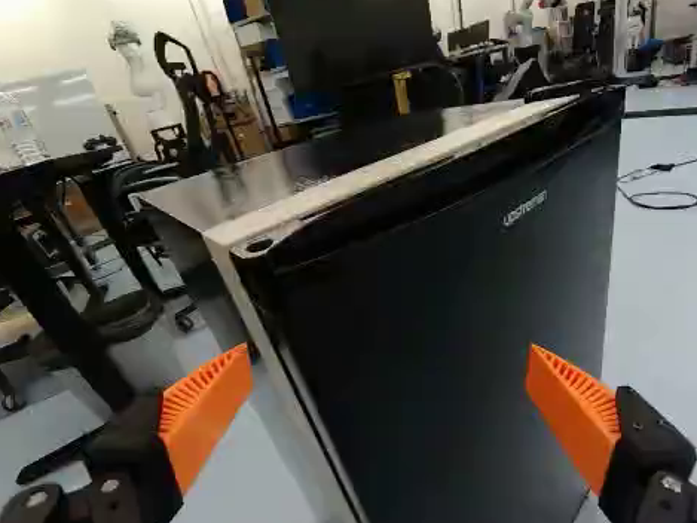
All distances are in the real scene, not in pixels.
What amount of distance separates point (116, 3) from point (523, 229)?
5.118m

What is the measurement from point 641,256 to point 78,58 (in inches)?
200.93

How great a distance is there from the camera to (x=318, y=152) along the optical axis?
436 mm

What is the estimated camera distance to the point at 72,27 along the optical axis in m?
3.842

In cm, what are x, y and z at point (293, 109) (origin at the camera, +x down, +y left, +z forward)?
(-179.1, 63.2, 439.3)

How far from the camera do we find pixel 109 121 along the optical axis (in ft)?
13.351

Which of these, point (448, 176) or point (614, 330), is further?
point (614, 330)

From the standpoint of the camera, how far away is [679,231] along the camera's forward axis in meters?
1.437

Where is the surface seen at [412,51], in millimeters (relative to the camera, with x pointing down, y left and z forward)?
(-1712, -530, 2916)

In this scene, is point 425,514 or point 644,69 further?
point 644,69

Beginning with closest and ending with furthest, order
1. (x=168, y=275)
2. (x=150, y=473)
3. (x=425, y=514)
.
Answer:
(x=150, y=473)
(x=425, y=514)
(x=168, y=275)

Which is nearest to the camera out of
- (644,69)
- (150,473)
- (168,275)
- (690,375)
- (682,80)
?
(150,473)

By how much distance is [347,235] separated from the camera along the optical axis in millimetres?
213

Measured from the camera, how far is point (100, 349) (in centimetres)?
106.2

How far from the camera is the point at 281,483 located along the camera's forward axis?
0.873 metres

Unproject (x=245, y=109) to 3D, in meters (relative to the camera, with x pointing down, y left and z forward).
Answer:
(-1.837, 1.224, 4.571)

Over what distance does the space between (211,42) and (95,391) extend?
175.93 inches

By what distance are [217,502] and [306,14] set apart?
316.6 cm

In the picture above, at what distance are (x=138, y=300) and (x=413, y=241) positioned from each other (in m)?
1.326

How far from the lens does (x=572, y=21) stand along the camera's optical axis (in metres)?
6.669

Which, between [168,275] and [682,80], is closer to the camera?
[168,275]

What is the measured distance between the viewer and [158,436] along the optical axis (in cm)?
12.2

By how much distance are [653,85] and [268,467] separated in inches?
281.17
